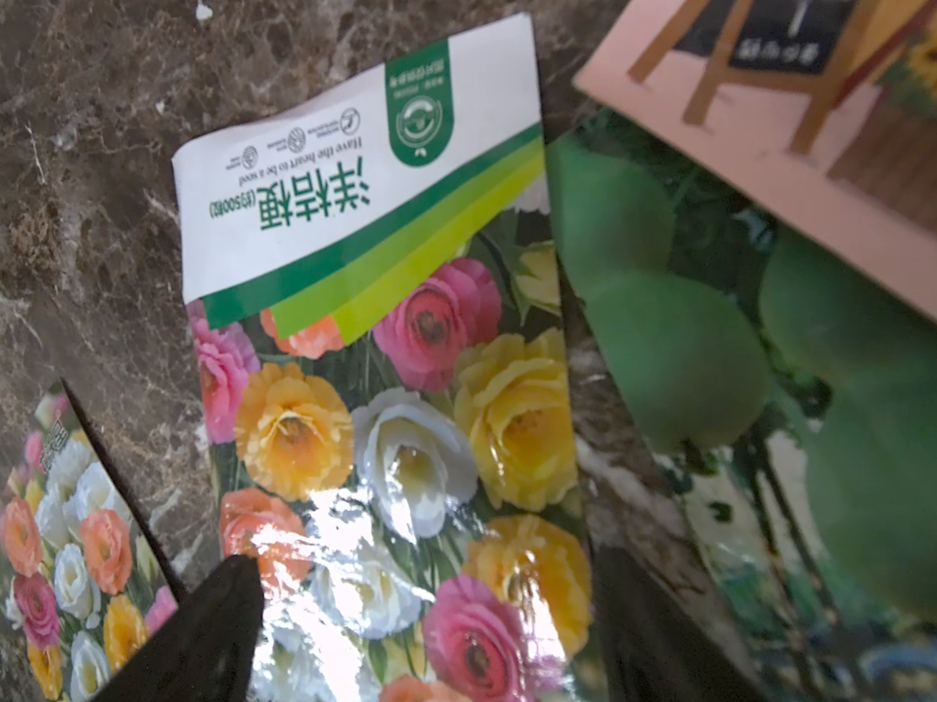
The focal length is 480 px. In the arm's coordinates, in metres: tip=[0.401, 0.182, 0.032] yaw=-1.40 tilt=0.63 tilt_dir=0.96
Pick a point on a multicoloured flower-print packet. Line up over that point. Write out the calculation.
Multicoloured flower-print packet: at (391, 436)
Spot straight below the gripper: (460, 538)
Error right in the image ≈ -0.019 m
Error up in the image ≈ 0.020 m
Image right, in the arm's axes = (cos(yaw), sin(yaw)) = (cos(-1.40), sin(-1.40)) = (0.170, -0.985)
Image up, in the arm's axes = (-sin(yaw), cos(yaw)) = (0.985, 0.170)
Move = error right * image right + error up * image up = -0.019 * (0.170, -0.985) + 0.020 * (0.985, 0.170) = (0.016, 0.022) m
Goal = tip + move = (0.401, 0.182) + (0.016, 0.022) = (0.417, 0.204) m
Distance to move = sqrt(0.016^2 + 0.022^2) = 0.027 m
Already lined up (within 0.02 m)? 0.027 >= 0.02, so no
